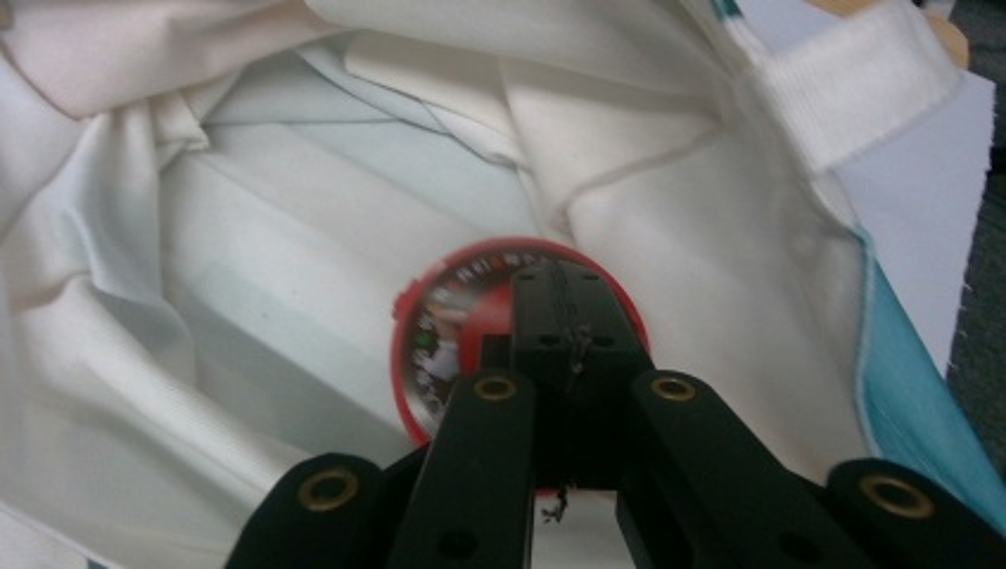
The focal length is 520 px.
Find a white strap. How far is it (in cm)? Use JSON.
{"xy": [850, 86], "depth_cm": 9.9}
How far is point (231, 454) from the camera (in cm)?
12.6
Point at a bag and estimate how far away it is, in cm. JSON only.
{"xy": [264, 150], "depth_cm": 22.3}
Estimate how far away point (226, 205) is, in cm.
21.1
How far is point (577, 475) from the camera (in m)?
0.079
